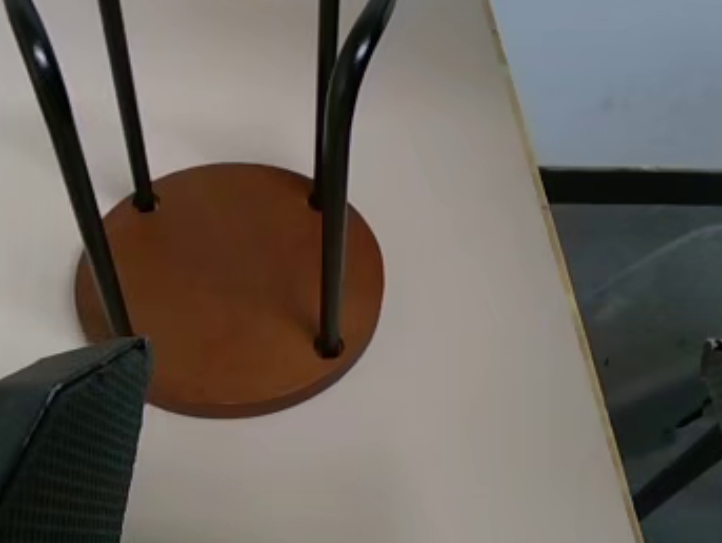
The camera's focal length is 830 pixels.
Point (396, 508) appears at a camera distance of 10 inches.
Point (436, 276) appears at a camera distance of 12 inches.
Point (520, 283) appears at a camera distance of 12 inches.
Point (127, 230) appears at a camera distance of 12 inches.
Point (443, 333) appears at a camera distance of 11 inches.
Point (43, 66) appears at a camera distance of 7 inches.
